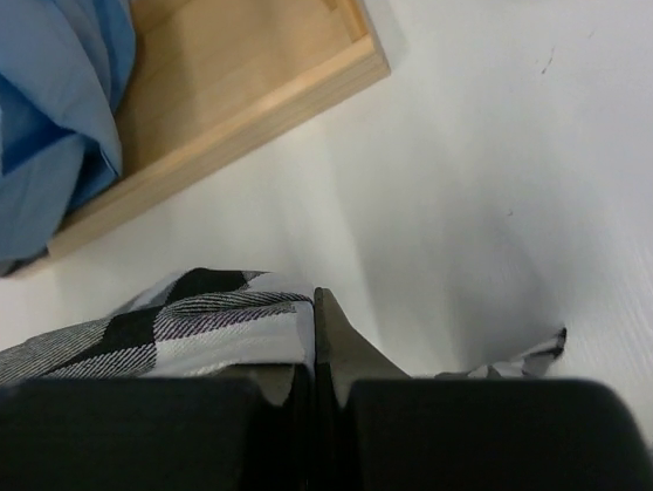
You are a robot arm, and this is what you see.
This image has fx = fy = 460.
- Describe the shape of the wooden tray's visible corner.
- It is a roughly right-angled corner with straight sides.
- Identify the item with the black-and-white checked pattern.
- It is a piece of checked fabric, possibly a shirt.
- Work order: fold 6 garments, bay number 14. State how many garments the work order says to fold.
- 6 garments
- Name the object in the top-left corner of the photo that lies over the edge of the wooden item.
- A blue cloth or garment
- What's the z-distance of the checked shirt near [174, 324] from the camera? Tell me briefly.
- Maybe 103 millimetres.
